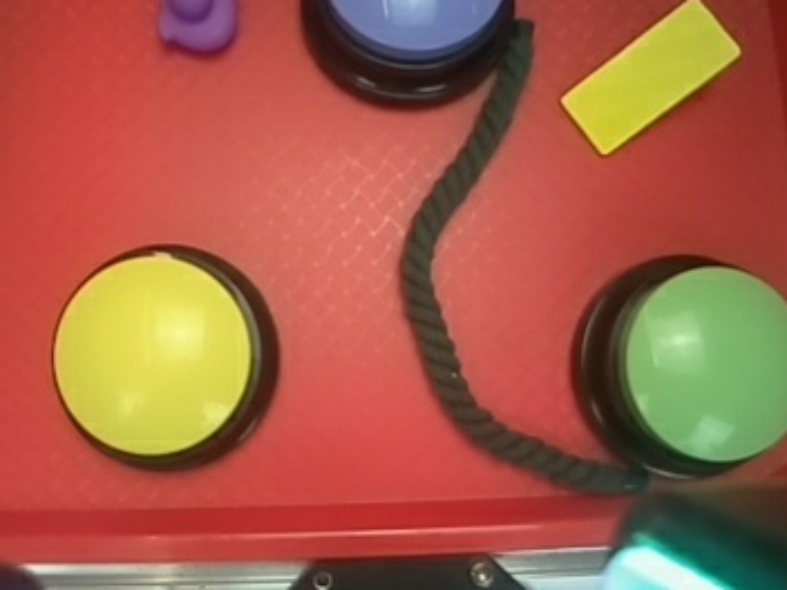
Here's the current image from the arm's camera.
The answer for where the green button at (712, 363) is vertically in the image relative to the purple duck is down.
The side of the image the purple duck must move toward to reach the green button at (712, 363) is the right.
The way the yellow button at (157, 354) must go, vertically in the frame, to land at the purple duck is up.
